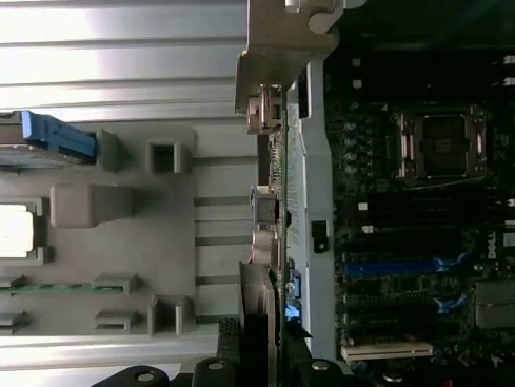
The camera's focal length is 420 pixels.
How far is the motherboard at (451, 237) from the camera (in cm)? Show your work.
True span ~ 30.6 cm
Opposite edges: (451, 52), (451, 364)
Apparent span = 364 - 52 = 312 px
Distance from the camera = focal length * true span / apparent span = 420 * 30.6 / 312 = 41.2 cm
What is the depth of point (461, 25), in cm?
34.0
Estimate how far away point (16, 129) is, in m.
0.256
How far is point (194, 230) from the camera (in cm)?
41.4
